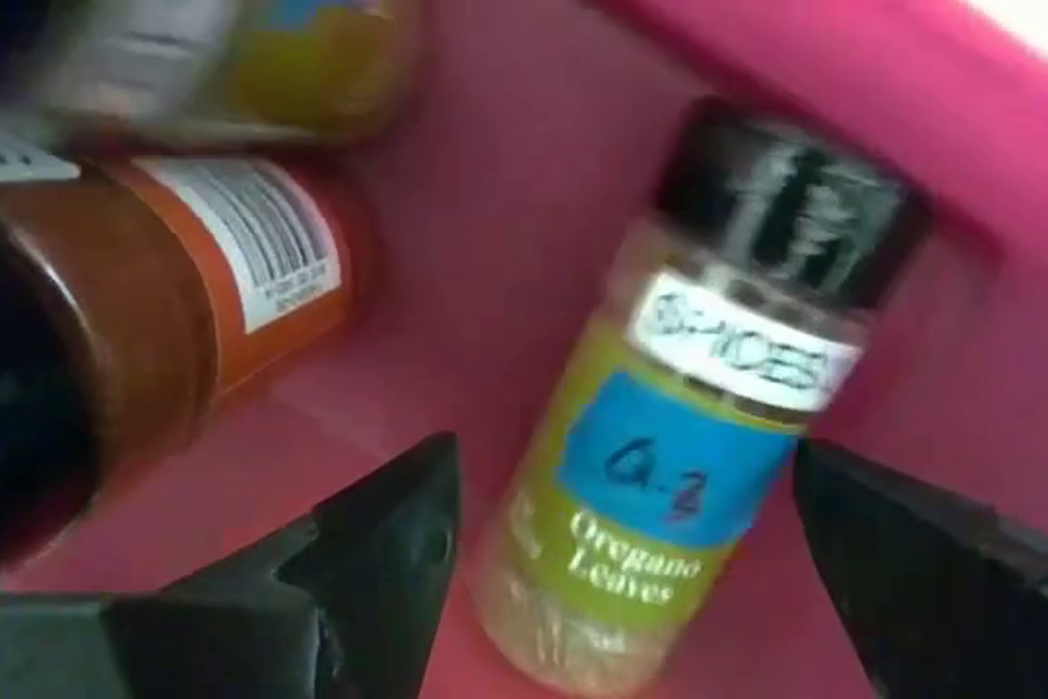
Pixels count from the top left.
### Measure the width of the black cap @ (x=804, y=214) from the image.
Roughly 2.0 centimetres.

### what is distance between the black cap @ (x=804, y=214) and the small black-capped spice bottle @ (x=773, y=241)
Roughly 0.6 centimetres.

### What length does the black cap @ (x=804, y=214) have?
Roughly 3.8 centimetres.

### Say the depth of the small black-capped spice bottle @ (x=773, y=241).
Roughly 9.1 centimetres.

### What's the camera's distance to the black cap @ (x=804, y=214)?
Roughly 9.0 centimetres.

